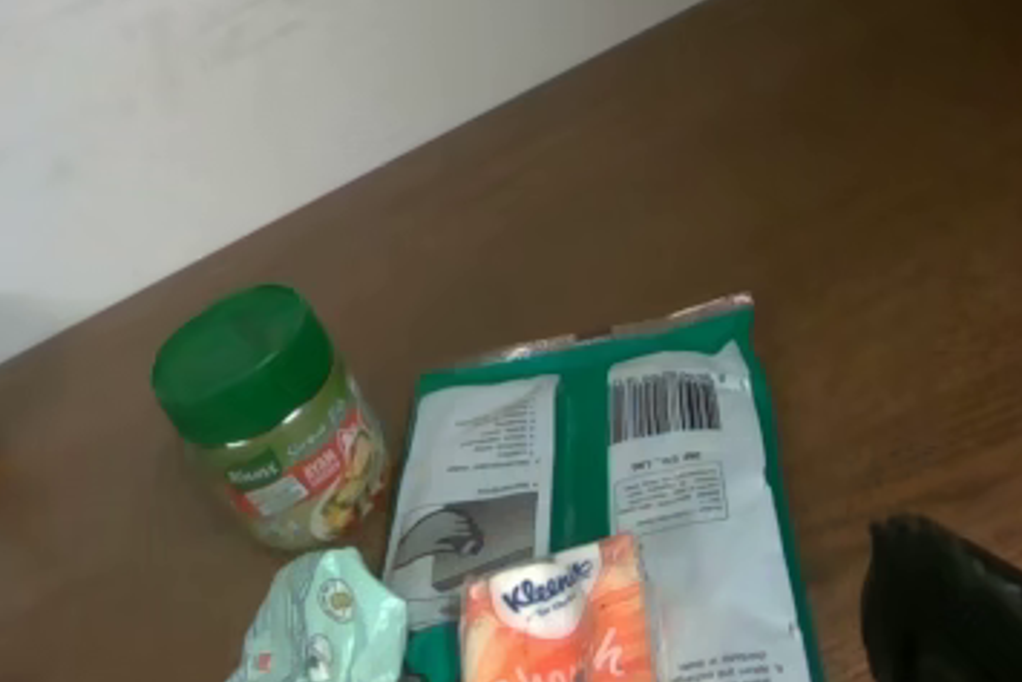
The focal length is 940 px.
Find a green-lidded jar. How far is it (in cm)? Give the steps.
Location: (266, 410)
Opposite edges: (202, 466), (349, 376)
Size in the image = √((349 − 202)² + (466 − 376)²) = 172 px
True size ≈ 6.2 cm
Distance from the camera = focal length × true size / size in the image = 940 × 6.2 / 172 = 33.9 cm
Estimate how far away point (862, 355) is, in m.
0.329
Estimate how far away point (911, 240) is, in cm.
36.8
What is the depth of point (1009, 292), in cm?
32.4
